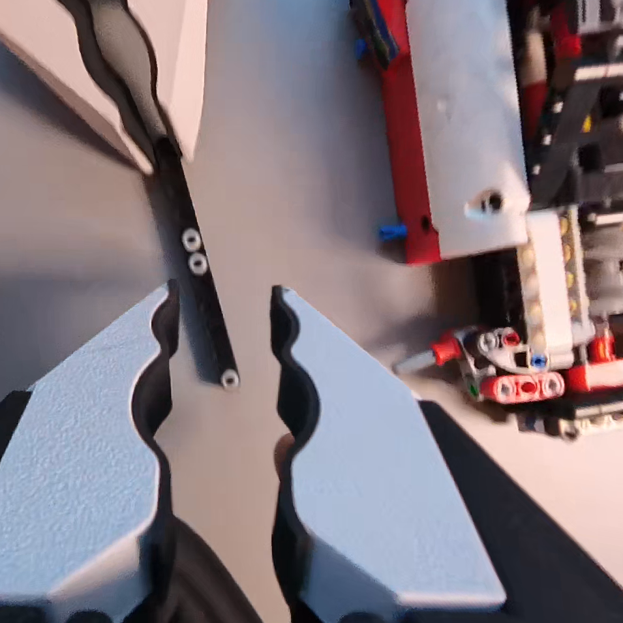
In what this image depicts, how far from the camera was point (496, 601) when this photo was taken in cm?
6.5

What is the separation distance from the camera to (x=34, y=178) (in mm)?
164

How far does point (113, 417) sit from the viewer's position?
84 millimetres

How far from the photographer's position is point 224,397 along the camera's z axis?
0.178 m

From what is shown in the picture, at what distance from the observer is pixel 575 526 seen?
21.2 cm

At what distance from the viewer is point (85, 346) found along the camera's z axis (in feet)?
0.330

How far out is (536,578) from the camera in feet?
0.225

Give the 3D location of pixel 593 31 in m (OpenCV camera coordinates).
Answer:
(0.062, -0.063, 0.136)

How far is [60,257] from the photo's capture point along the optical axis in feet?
0.543

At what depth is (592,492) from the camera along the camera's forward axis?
213 millimetres
